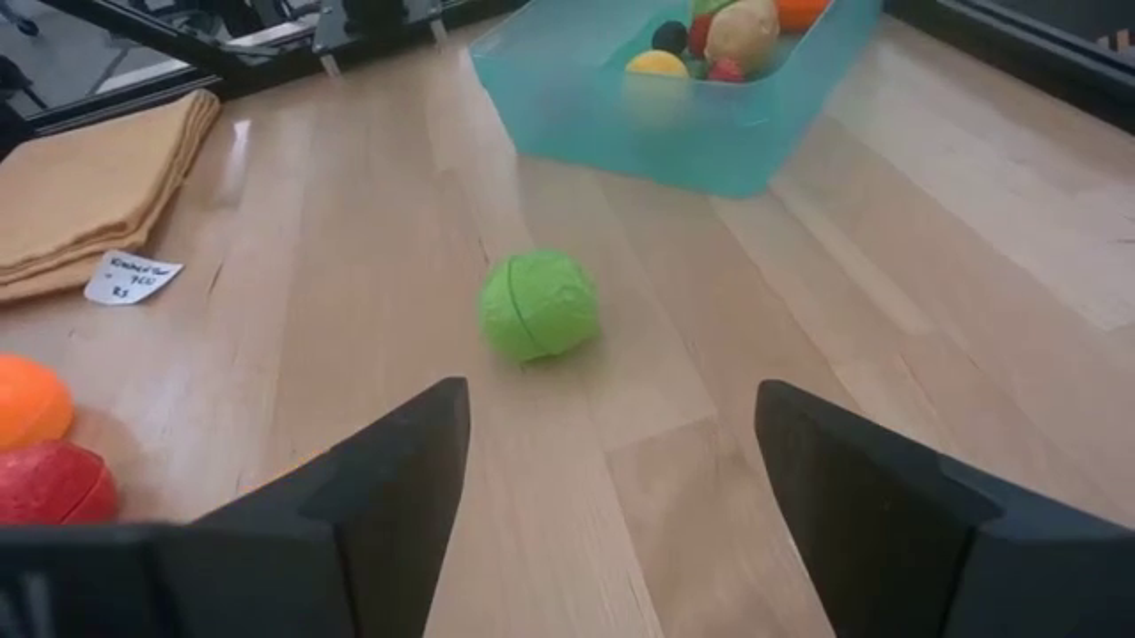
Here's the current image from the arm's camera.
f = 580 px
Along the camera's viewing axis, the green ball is 237 millimetres out.
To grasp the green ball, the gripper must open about 52 millimetres.
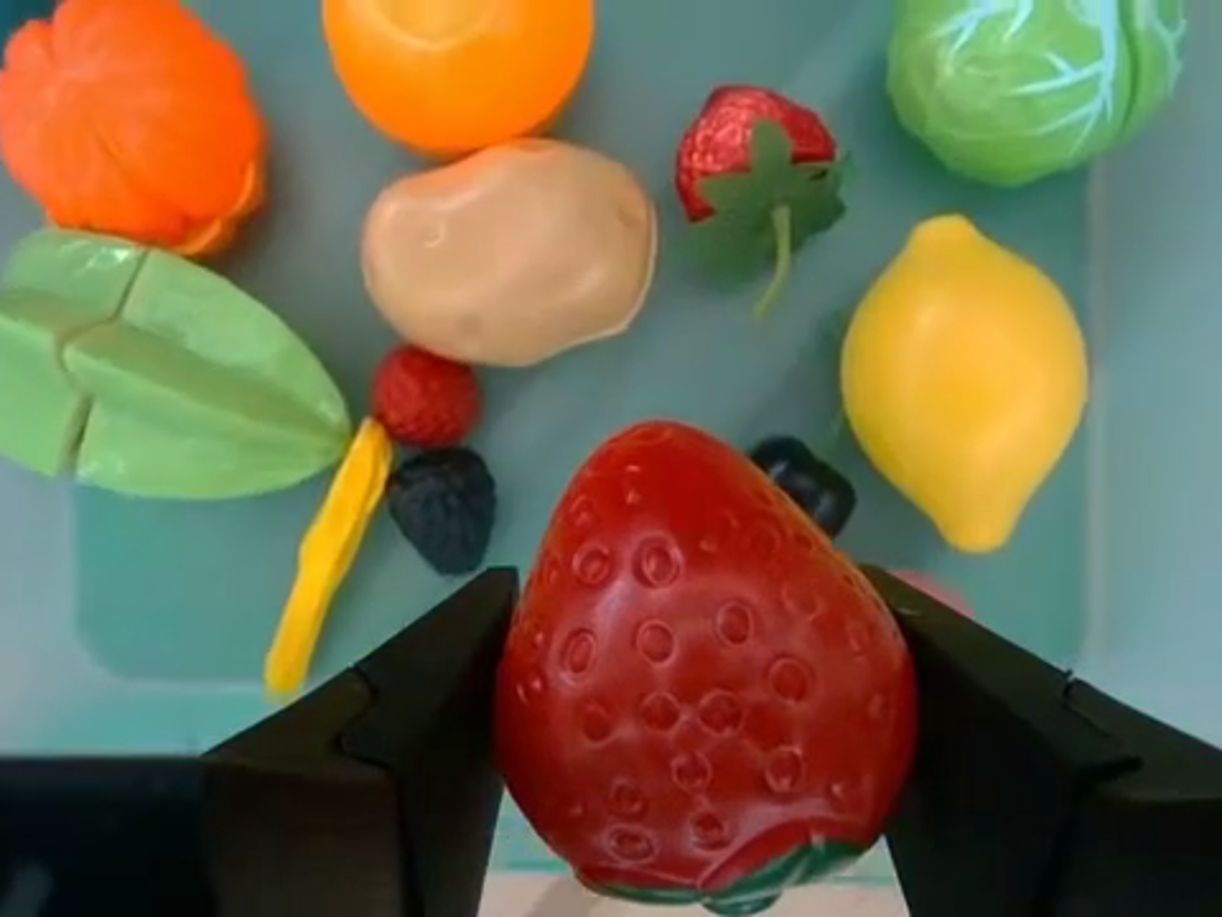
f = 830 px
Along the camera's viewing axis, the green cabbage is 143 millimetres out.
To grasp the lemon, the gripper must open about 46 millimetres.
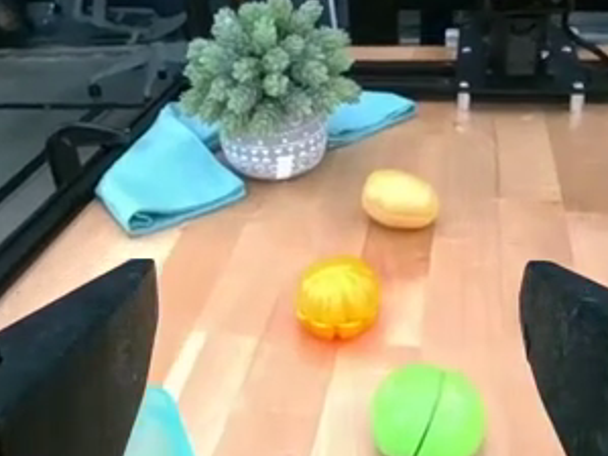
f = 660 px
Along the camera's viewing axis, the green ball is 288 millimetres out.
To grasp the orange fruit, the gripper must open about 50 millimetres.
